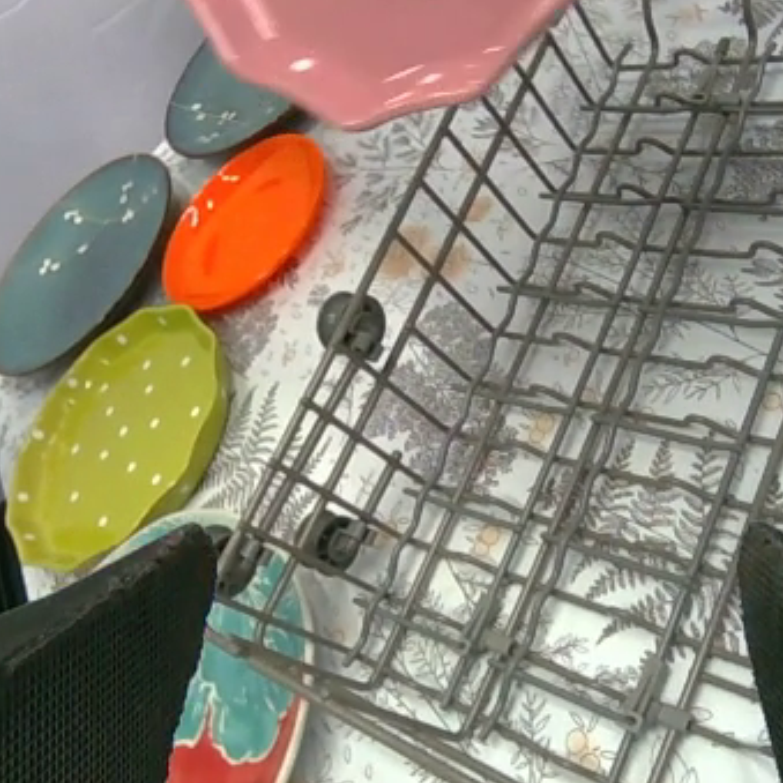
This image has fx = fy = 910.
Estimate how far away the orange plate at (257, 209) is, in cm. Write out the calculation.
Real size ~ 14.7 cm
Edge pixels: (171, 298), (318, 151)
Apparent size = sqrt((318 - 171)**2 + (298 - 151)**2) = 208 px
Distance = focal length * real size / apparent size = 910 * 14.7 / 208 = 64.3 cm
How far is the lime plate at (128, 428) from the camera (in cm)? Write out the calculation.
Real size ~ 18.8 cm
Edge pixels: (47, 566), (196, 317)
Apparent size = sqrt((196 - 47)**2 + (566 - 317)**2) = 290 px
Distance = focal length * real size / apparent size = 910 * 18.8 / 290 = 59.0 cm
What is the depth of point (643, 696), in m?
0.34
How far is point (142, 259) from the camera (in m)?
0.70
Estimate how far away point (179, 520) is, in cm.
50.1
